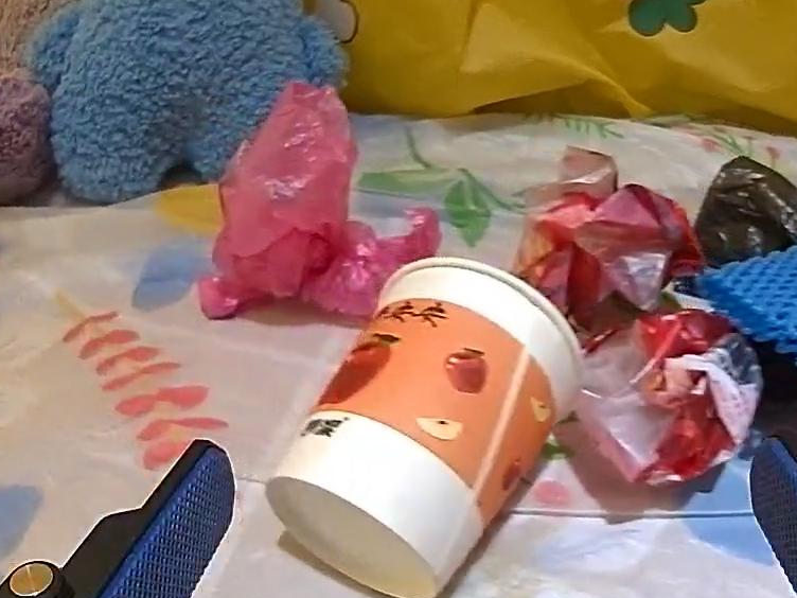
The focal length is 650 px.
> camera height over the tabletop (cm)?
16.9 centimetres
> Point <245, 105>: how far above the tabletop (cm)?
5.3 centimetres
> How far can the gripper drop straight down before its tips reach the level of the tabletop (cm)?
7.1 centimetres
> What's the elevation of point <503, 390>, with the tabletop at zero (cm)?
5.4 centimetres
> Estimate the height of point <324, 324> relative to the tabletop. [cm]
0.0 centimetres
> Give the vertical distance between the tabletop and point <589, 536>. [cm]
0.0 centimetres
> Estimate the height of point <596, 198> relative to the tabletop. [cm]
6.4 centimetres
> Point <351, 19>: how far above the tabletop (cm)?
8.8 centimetres
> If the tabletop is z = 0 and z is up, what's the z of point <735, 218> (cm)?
4.2 centimetres
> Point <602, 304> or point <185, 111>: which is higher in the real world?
point <185, 111>
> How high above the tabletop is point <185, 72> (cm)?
7.4 centimetres
